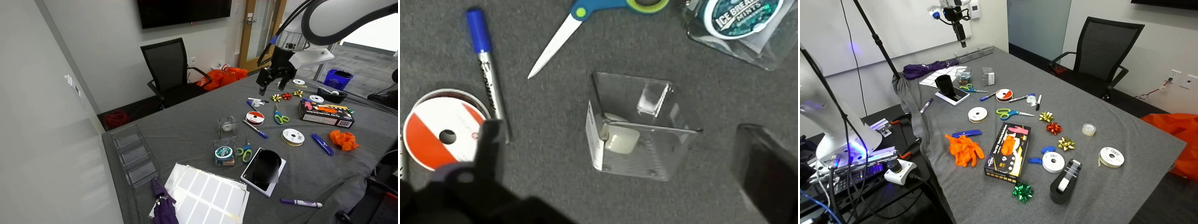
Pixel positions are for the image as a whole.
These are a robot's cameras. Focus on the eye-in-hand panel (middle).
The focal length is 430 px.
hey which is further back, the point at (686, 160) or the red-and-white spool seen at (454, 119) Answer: the point at (686, 160)
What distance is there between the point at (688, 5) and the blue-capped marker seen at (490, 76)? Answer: 22.3 cm
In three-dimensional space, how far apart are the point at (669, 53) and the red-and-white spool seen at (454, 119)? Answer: 25.3 cm
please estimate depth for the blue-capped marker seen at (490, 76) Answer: 45.8 cm
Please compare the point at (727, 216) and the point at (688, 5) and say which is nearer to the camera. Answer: the point at (688, 5)
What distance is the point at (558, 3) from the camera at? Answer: 44.8 cm
